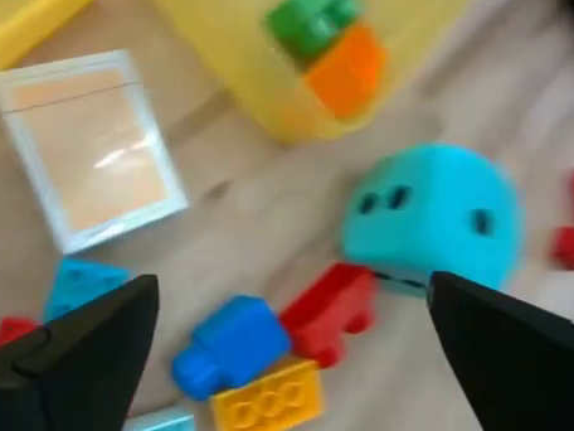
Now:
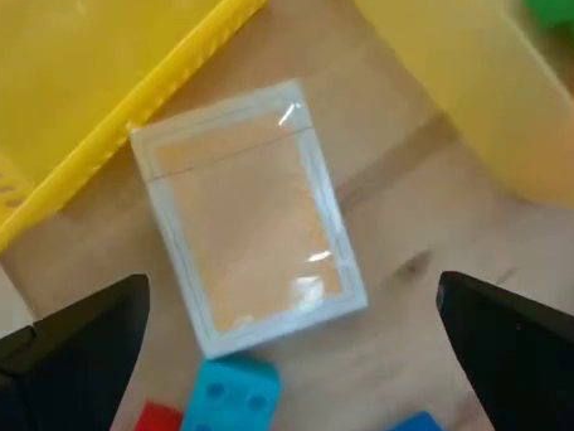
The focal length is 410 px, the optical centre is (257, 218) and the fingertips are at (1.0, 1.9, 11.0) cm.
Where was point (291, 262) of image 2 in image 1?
[129, 177]
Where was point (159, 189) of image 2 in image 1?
[15, 120]
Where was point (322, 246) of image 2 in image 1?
[151, 164]
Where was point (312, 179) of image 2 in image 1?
[140, 118]
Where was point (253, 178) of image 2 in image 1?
[95, 115]
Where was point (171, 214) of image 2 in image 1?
[28, 139]
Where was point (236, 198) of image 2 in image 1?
[82, 129]
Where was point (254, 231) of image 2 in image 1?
[99, 153]
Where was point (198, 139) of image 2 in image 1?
[47, 83]
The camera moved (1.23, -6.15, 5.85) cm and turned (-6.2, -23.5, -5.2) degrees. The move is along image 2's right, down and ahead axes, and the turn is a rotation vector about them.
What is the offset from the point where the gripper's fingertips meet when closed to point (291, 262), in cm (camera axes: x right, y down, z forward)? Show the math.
In image 1: (129, 177)
Lens distortion: small
With the camera's turn undone = (129, 177) rotated by (6.2, 23.5, 5.2) degrees = (307, 130)
Disparity in y = 130 − 262 = -132 px
Pixels from centre = 130 − 218 = -88 px
Depth = (focal length × move down − pixels from centre × move ahead) / disparity = (410 × (-6.15) − (-88) × 5.85) / (-132) = (-2521.5 − (-514.8)) / (-132) = -2006.7 / (-132) = 15.2 cm
Right of the camera = (x − centre x) × depth / focal length = (291 − 257) × 15.2 / 410 = 1.3 cm
Down from the camera = (y − centre y) × depth / focal length = (262 − 218) × 15.2 / 410 = 1.6 cm
Offset = (right, down, depth) − fingertips = (1.3, 1.6, 15.2) − (1.0, 1.9, 11.0) = (0.3, -0.3, 4.2) cm
If I closed now, would that point be between the fingertips? no
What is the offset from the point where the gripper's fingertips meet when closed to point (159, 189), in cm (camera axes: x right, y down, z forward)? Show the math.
In image 1: (15, 120)
Lens distortion: small
With the camera's turn undone = (15, 120) rotated by (6.2, 23.5, 5.2) degrees = (212, 75)
Disparity in y = 75 − 189 = -114 px
Pixels from centre = 75 − 218 = -143 px
Depth = (focal length × move down − pixels from centre × move ahead) / disparity = (410 × (-6.15) − (-143) × 5.85) / (-114) = (-2521.5 − (-836.55)) / (-114) = -1684.95 / (-114) = 14.8 cm
Right of the camera = (x − centre x) × depth / focal length = (159 − 257) × 14.8 / 410 = -3.5 cm
Down from the camera = (y − centre y) × depth / focal length = (189 − 218) × 14.8 / 410 = -1.0 cm
Offset = (right, down, depth) − fingertips = (-3.5, -1.0, 14.8) − (1.0, 1.9, 11.0) = (-4.5, -2.9, 3.8) cm
If I closed now, would that point be between the fingertips? no
